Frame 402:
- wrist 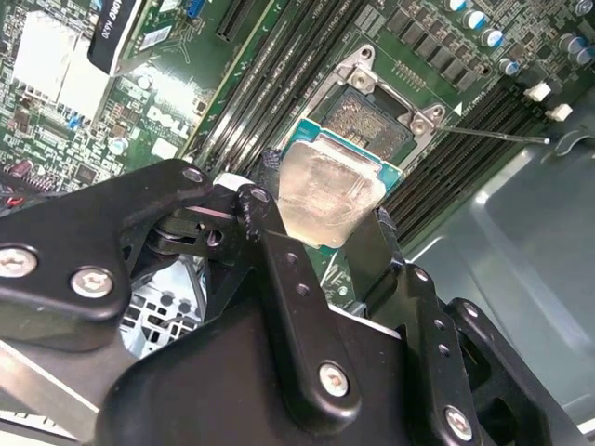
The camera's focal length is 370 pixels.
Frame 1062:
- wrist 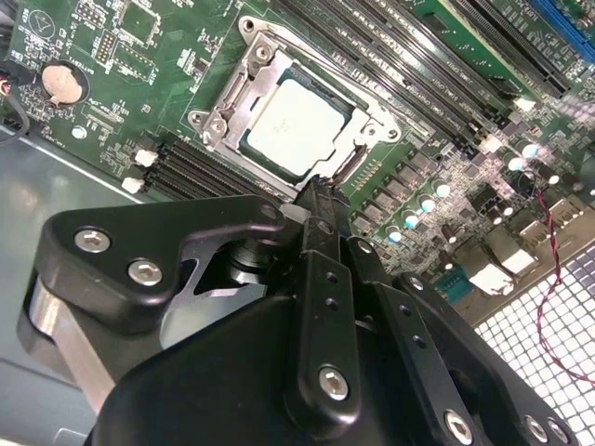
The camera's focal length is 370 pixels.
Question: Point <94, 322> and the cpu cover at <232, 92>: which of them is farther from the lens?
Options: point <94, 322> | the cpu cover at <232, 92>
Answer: the cpu cover at <232, 92>

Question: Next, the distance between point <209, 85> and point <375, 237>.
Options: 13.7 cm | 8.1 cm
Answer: 13.7 cm

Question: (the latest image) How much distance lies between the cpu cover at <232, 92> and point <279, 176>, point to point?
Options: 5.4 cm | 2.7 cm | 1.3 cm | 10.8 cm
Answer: 5.4 cm

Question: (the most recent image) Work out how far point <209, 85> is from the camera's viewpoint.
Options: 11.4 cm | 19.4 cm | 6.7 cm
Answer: 19.4 cm

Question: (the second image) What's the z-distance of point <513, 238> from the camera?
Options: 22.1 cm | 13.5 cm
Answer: 22.1 cm

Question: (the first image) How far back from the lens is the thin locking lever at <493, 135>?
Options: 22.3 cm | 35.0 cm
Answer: 22.3 cm

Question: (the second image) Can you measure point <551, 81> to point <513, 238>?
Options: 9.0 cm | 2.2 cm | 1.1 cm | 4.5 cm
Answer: 9.0 cm

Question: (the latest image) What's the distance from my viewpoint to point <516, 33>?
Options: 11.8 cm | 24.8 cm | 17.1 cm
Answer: 17.1 cm

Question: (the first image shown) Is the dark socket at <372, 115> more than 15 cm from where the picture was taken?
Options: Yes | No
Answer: Yes

